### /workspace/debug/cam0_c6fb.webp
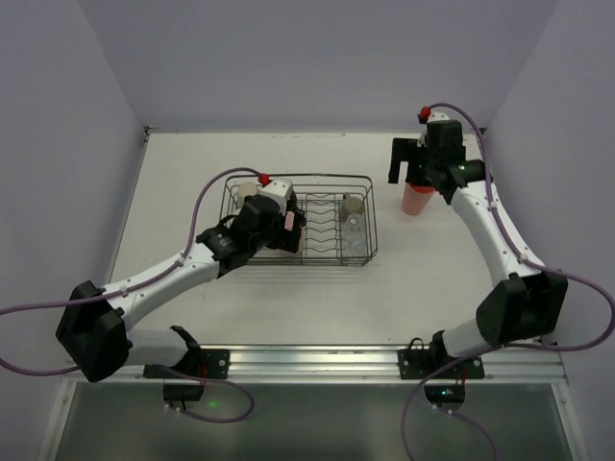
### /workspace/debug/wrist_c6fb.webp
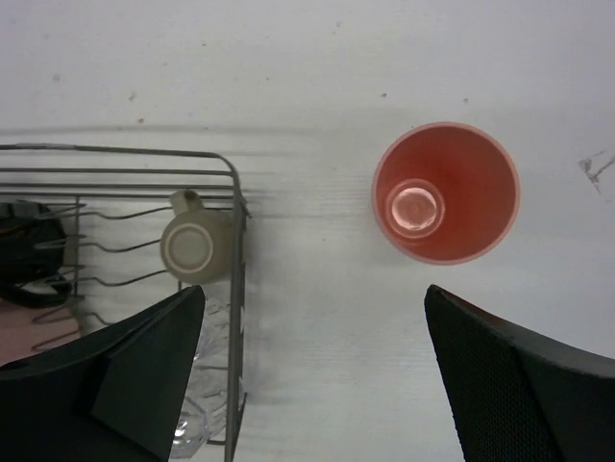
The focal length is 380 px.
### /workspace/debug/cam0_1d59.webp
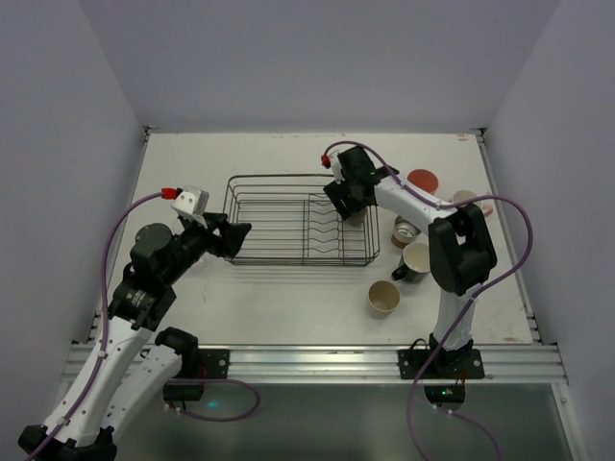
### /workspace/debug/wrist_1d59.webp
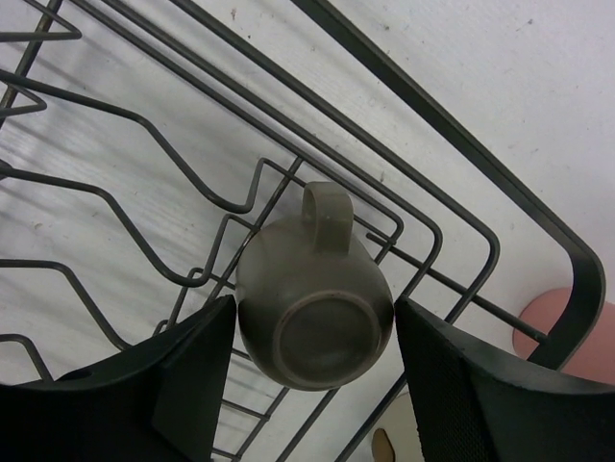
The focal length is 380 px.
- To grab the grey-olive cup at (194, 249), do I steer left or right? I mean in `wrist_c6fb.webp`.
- Left.
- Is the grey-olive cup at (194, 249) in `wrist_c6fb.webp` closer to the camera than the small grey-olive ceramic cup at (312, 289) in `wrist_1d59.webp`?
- No.
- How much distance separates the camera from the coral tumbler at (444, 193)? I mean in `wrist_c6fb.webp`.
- 33.5 cm.
